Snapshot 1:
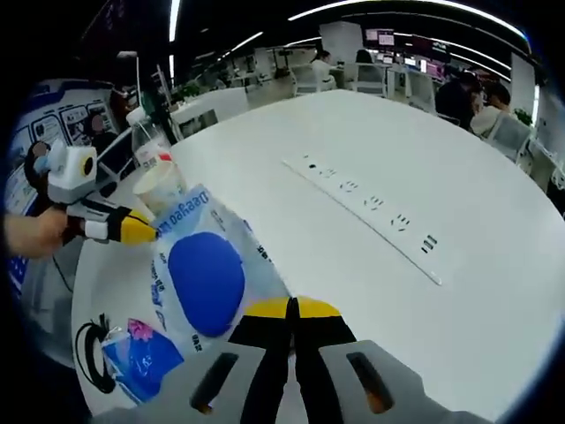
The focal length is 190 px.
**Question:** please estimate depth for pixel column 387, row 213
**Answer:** Pixel column 387, row 213 lies at roughly 19.7 centimeters from the camera.

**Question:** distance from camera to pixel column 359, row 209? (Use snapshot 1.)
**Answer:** From the lens, pixel column 359, row 209 is about 20.8 centimeters away.

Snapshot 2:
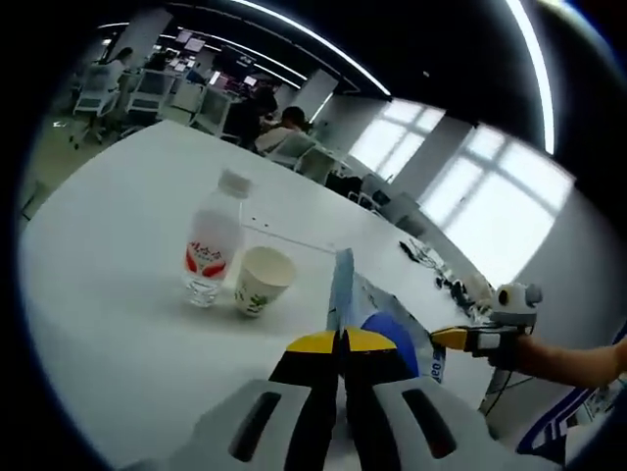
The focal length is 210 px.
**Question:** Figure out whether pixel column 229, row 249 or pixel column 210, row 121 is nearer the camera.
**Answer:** Comparing pixel column 210, row 121 and pixel column 229, row 249, the smaller distance from the camera belongs to pixel column 229, row 249.

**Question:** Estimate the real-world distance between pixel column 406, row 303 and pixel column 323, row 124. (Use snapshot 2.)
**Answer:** Straight-line distance, pixel column 406, row 303 to pixel column 323, row 124: 617.4 centimeters.

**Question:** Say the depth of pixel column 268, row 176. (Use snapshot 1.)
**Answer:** The estimated depth of pixel column 268, row 176 from the camera is 28.3 centimeters.

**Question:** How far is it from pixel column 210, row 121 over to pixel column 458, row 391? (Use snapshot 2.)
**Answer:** The straight-line distance between pixel column 210, row 121 and pixel column 458, row 391 is 239.6 centimeters.

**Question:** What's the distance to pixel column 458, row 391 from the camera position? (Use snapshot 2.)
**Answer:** From the lens, pixel column 458, row 391 is about 36.2 centimeters away.

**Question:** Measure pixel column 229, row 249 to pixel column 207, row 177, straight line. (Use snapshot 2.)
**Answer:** Measured point to point, pixel column 229, row 249 and pixel column 207, row 177 are 39.8 centimeters apart.

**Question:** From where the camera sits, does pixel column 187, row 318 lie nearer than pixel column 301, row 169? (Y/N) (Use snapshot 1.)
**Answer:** Y

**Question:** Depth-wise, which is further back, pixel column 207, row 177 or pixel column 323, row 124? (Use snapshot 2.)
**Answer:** Out of pixel column 207, row 177 and pixel column 323, row 124, the one further from the camera is pixel column 323, row 124.

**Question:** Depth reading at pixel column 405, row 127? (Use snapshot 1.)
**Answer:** From where the picture was taken, pixel column 405, row 127 is about 36.8 centimeters away.

